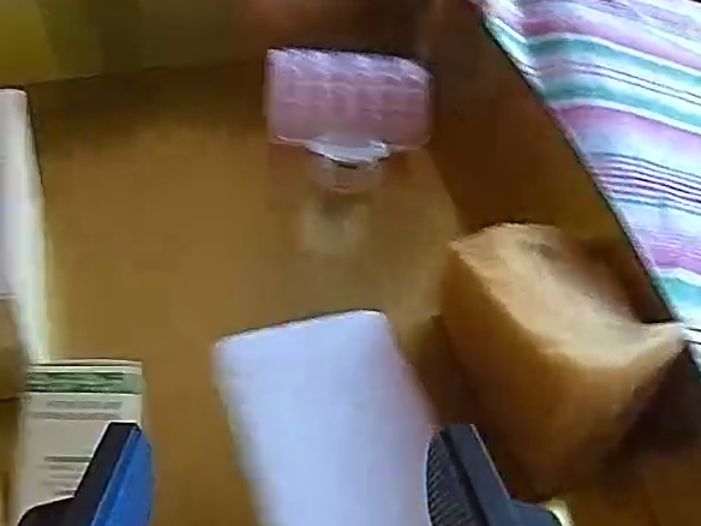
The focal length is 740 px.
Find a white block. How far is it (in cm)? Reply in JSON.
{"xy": [330, 464], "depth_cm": 19.9}
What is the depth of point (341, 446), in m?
0.20
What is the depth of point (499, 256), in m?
0.23
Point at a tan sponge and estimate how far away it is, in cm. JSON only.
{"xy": [558, 344], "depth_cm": 20.2}
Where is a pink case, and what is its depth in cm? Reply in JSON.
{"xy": [348, 103], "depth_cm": 29.3}
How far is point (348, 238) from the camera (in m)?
0.29
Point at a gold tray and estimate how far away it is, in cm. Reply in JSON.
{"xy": [186, 31], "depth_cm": 32.4}
